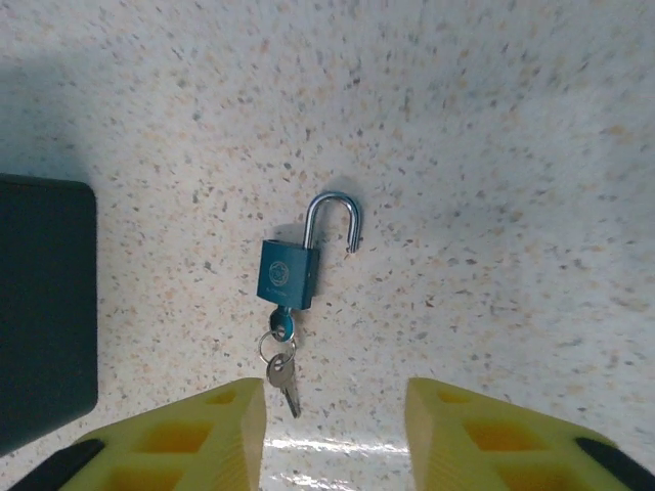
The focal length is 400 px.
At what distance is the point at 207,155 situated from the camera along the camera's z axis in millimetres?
180

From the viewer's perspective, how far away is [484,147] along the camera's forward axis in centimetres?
14.4

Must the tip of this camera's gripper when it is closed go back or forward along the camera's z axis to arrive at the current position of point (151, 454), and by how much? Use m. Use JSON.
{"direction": "back", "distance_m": 0.032}

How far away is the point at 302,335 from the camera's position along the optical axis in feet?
0.562

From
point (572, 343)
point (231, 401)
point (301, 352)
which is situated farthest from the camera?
point (301, 352)

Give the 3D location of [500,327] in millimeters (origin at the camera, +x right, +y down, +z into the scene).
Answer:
(63, 29, 146)

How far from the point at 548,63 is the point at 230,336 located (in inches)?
6.48

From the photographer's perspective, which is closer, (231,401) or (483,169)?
(231,401)

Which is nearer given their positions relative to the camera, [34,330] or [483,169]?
[483,169]

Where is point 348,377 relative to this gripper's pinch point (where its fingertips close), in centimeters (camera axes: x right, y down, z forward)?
(0.7, 1.9, 7.3)

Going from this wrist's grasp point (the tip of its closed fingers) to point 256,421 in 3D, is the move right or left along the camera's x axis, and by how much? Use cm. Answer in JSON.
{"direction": "left", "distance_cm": 1.7}

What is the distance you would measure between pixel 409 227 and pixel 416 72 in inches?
2.30

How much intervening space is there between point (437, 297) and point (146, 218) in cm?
13.9

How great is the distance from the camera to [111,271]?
0.202 meters

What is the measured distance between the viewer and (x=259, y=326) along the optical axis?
177mm

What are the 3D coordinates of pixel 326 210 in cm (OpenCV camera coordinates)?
(-0.1, -1.6, 16.4)

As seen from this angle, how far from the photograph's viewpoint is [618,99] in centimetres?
13.0

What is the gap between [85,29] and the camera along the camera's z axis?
197 millimetres

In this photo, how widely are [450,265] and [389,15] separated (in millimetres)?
98

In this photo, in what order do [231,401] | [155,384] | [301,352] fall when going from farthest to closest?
1. [155,384]
2. [301,352]
3. [231,401]

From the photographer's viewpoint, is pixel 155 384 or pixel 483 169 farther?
pixel 155 384

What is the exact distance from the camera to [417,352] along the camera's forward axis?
156mm

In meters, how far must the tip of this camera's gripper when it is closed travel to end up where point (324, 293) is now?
0.076

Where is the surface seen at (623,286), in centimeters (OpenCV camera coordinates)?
(9.9, 1.3, 13.3)

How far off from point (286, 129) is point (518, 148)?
0.296 feet

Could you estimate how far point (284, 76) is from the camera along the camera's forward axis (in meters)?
0.166

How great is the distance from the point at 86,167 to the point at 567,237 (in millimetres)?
220
